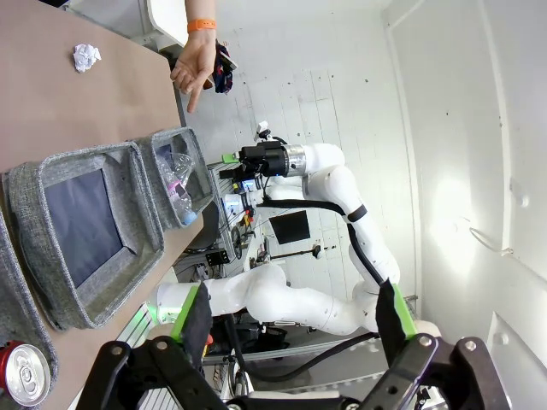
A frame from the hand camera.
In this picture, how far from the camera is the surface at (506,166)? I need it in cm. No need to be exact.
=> 165 centimeters
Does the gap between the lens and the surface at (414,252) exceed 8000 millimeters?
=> no
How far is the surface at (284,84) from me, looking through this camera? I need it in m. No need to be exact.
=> 3.20 meters
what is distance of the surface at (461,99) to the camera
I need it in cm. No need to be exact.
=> 201 centimeters
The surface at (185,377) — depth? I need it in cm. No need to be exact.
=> 8 centimeters
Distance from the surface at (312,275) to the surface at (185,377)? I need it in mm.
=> 3739 millimeters
